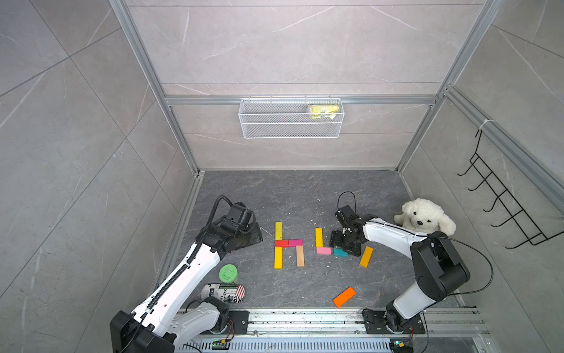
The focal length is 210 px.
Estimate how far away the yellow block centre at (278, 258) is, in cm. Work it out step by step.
Edge pixels: (278, 247), (278, 269)
Physical size ≈ 8.8 cm
Apparent size = 269 - 247 = 22 px
Depth = focal length × physical size / apparent size = 210 × 8.8 / 22 = 84.0 cm
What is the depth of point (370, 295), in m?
0.816
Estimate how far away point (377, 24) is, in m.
0.741
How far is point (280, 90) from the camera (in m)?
0.918
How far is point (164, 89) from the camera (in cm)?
91.9
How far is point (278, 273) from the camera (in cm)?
86.2
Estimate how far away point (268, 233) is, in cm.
97.7
